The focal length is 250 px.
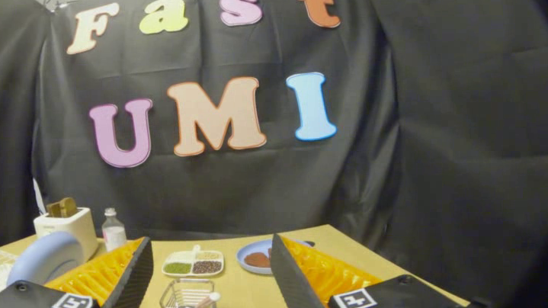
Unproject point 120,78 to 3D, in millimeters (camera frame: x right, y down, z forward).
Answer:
(-629, -366, 859)

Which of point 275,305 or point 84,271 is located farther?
point 275,305

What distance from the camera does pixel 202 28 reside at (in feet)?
3.093

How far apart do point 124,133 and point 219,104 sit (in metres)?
0.408

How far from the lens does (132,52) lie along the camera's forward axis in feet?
2.855

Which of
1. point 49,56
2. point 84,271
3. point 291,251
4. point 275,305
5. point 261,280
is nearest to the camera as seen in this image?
point 84,271

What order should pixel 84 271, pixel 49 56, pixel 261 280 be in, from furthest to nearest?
pixel 49 56, pixel 261 280, pixel 84 271

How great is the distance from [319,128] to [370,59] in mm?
456

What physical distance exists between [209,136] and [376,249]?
3.086 feet

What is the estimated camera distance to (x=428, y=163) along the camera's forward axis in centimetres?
88.4

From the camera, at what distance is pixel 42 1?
697 millimetres

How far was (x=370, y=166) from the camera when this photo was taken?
0.993 meters

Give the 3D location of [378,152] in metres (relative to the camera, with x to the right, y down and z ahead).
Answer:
(0.449, -0.004, 1.000)

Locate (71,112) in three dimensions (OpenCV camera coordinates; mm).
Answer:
(-847, -199, 789)

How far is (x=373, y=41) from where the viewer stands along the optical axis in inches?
39.92

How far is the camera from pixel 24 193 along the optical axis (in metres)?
0.622

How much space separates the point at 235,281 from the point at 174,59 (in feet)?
3.125

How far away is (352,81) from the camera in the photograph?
1.007 metres

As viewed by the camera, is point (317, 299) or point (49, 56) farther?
point (49, 56)

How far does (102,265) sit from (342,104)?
1.031m

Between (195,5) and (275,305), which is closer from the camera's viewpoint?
(275,305)

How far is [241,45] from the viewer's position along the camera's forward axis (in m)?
0.972

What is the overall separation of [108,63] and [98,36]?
200 millimetres
